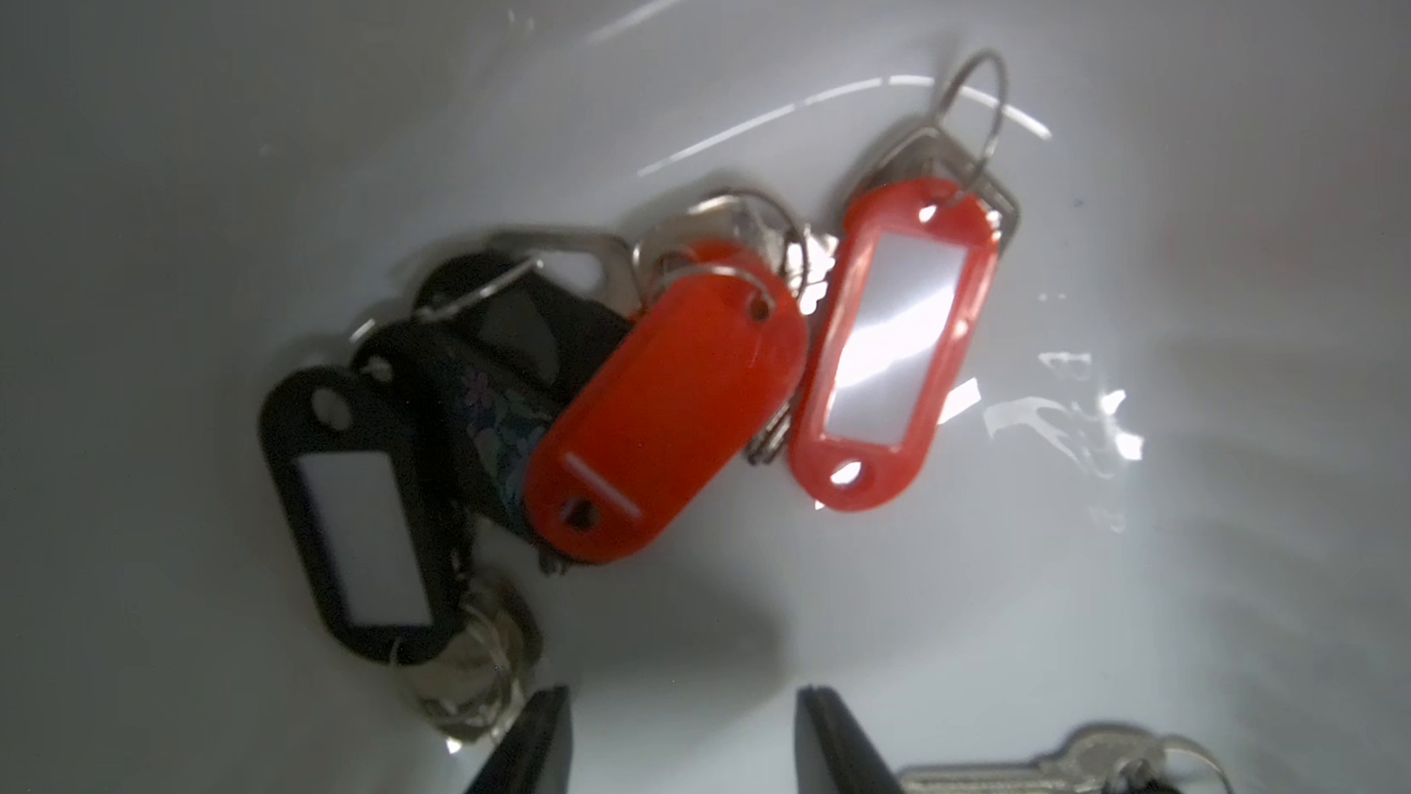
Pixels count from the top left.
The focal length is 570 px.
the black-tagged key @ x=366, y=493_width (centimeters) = 3
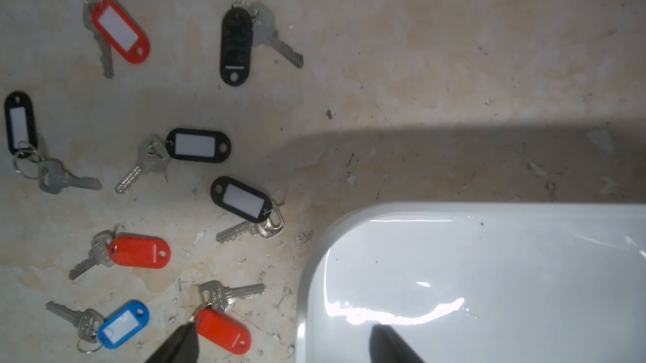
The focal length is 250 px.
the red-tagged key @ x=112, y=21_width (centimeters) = 2
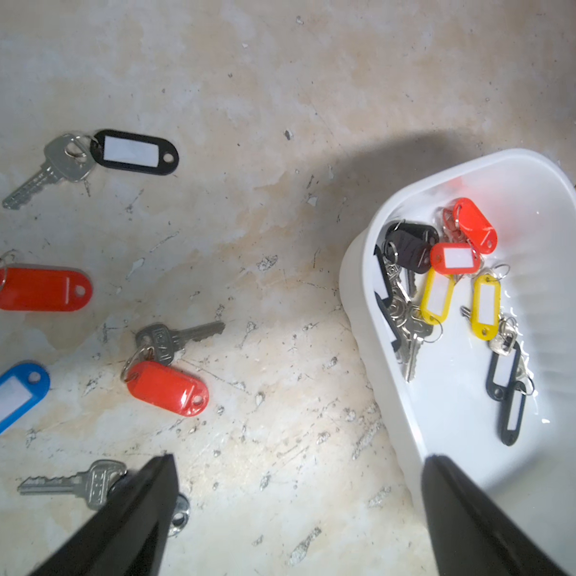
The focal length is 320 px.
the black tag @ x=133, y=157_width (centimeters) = 2
